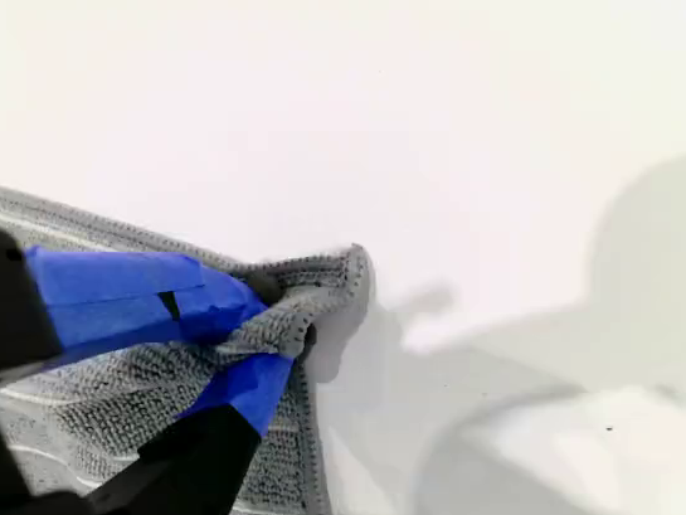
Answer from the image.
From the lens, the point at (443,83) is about 125 millimeters away.
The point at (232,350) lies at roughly 121 millimeters from the camera.
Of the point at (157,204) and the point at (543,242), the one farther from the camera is the point at (157,204).
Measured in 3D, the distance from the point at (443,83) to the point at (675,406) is 87 millimeters.
